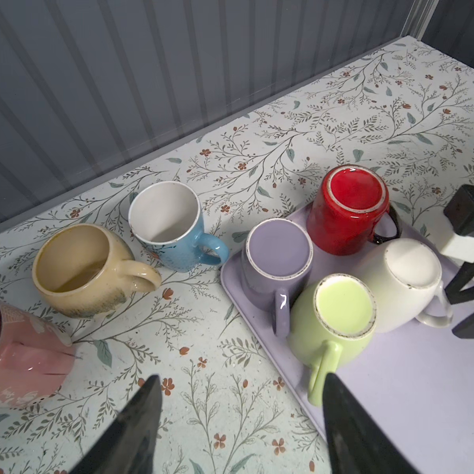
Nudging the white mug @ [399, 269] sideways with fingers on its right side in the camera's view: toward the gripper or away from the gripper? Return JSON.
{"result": "toward the gripper"}

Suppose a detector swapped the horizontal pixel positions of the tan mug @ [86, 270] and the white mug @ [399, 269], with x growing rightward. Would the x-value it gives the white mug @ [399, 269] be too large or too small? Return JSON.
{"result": "too small"}

